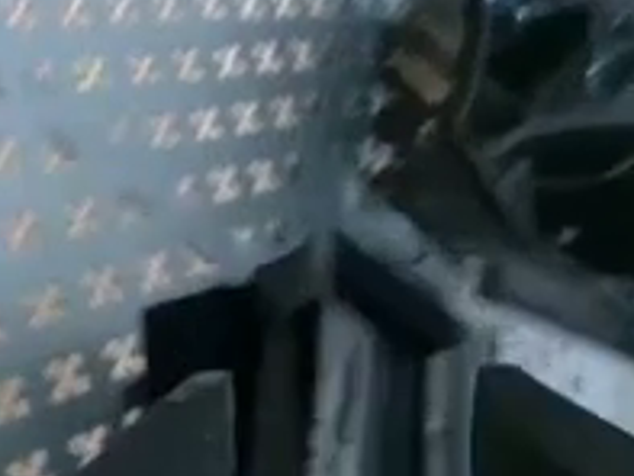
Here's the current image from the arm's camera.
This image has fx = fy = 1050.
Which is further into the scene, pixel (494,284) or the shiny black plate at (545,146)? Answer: The shiny black plate at (545,146)
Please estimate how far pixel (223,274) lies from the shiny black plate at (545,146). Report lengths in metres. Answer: Approximately 0.102 metres
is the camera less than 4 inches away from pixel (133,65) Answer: Nope
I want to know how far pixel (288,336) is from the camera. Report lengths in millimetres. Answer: Approximately 145 millimetres
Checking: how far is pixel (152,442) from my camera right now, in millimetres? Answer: Approximately 85 millimetres
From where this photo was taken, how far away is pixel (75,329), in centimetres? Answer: Approximately 15.4 centimetres
